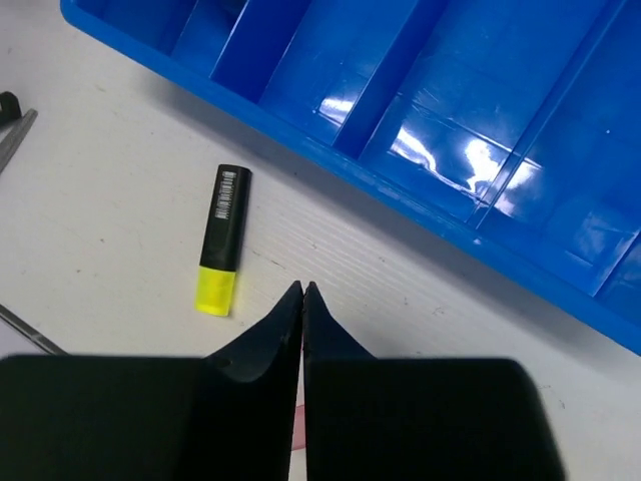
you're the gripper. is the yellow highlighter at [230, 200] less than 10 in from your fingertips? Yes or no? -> yes
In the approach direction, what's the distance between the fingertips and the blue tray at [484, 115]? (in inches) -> about 5.0 in
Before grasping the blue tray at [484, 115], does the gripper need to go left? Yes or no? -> no
